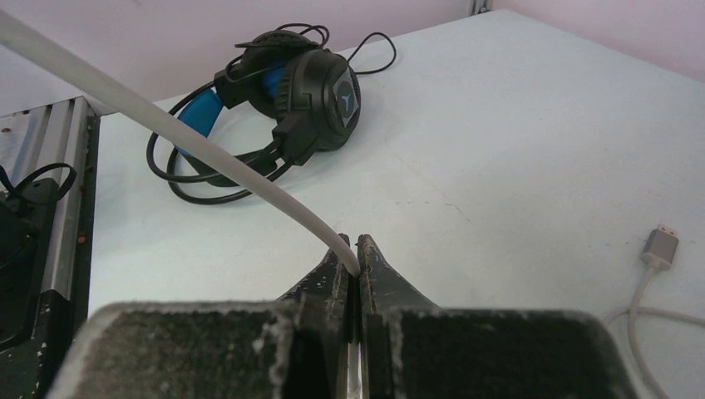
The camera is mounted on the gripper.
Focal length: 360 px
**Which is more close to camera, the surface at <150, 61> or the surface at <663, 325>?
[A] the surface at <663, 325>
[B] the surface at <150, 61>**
[A] the surface at <663, 325>

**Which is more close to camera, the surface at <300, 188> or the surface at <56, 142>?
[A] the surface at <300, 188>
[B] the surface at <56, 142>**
[A] the surface at <300, 188>

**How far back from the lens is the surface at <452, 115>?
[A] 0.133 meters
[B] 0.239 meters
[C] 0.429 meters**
[C] 0.429 meters

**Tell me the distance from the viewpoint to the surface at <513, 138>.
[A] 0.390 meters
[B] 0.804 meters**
[A] 0.390 meters

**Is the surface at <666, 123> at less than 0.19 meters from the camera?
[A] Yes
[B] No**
[B] No

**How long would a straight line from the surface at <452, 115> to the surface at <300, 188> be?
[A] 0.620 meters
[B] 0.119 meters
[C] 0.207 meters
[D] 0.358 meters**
[C] 0.207 meters

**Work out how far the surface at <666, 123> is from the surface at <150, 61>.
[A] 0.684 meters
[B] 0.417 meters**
[A] 0.684 meters

